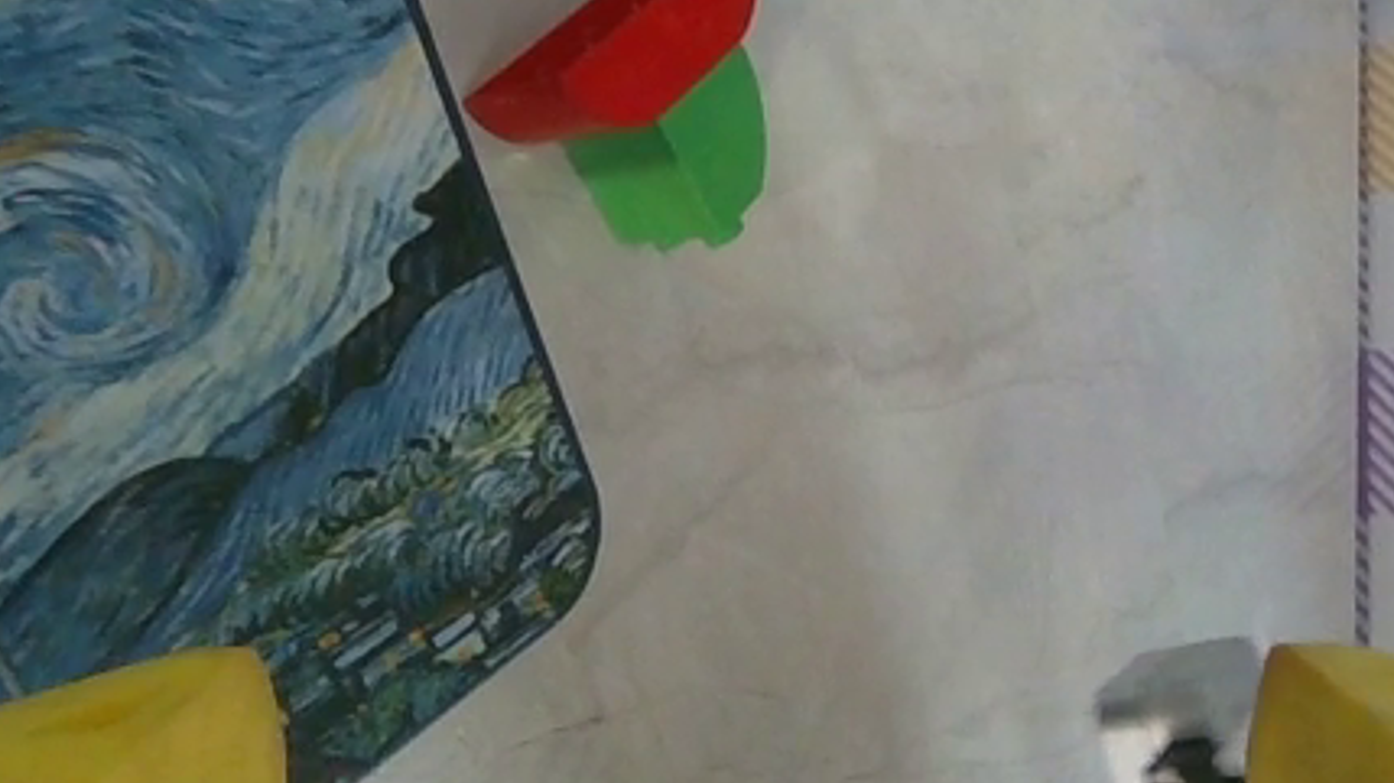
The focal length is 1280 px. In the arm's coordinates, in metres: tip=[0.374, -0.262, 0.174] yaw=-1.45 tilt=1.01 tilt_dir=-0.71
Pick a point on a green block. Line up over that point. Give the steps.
Green block: pixel (680, 151)
Going straight down, the gripper lands at: (244, 620)
Offset right in the image: about 0.108 m
Offset up in the image: about 0.076 m
Image right, in the arm's axes = (cos(yaw), sin(yaw)) = (cos(-1.45), sin(-1.45)) = (0.121, -0.993)
Image up, in the arm's axes = (-sin(yaw), cos(yaw)) = (0.993, 0.121)
Move = offset right * image right + offset up * image up = 0.108 * (0.121, -0.993) + 0.076 * (0.993, 0.121) = (0.089, -0.098) m
Goal = tip + move = (0.374, -0.262) + (0.089, -0.098) = (0.463, -0.360) m
Length of the move = sqrt(0.089^2 + (-0.098)^2) = 0.132 m
Lined up before moving (within 0.02 m)? 0.132 >= 0.02, so no
